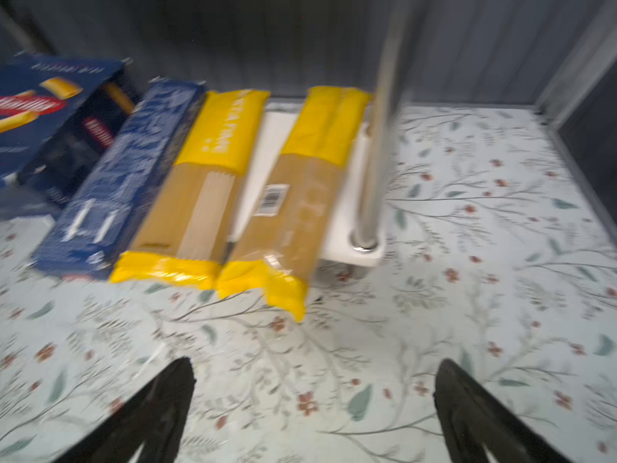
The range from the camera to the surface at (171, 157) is 12.1 inches.
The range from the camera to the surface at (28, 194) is 9.8 inches.
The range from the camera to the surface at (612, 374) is 10.0 inches.
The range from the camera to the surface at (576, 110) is 17.4 inches.
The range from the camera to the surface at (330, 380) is 10.2 inches.
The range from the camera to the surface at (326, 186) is 10.6 inches.
